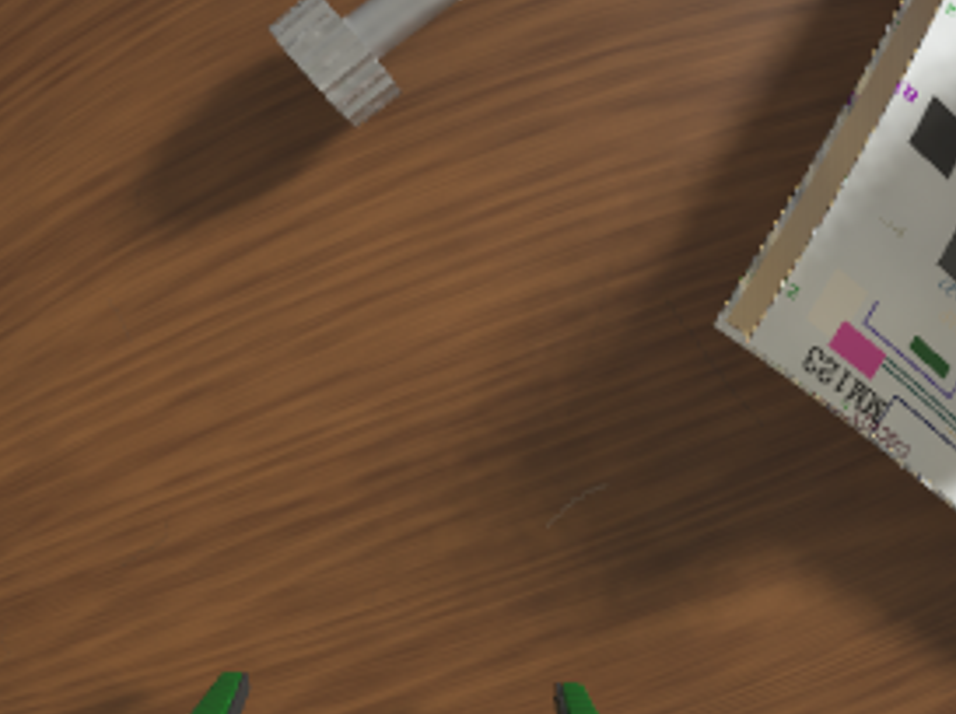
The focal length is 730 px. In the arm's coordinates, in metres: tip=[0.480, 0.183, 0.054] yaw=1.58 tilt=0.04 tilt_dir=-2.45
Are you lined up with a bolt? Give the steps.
Bolt: pixel (414, 1)
Going straight down, the gripper lands at: (409, 630)
Error right in the picture ≈ 0.002 m
Error up in the picture ≈ 0.124 m
Picture right, in the arm's axes = (cos(yaw), sin(yaw)) = (cos(1.58), sin(1.58)) = (-0.009, 1.000)
Picture up, in the arm's axes = (-sin(yaw), cos(yaw)) = (-1.000, -0.009)
Move = error right × picture right + error up × picture up = 0.002 × (-0.009, 1.000) + 0.124 × (-1.000, -0.009) = (-0.124, 0.001) m
Target = tip + move = (0.480, 0.183) + (-0.124, 0.001) = (0.356, 0.184) m
Length of the move = √((-0.124)² + 0.001²) = 0.124 m
Lined up (within 0.02 m)? 0.124 ≥ 0.02, so no
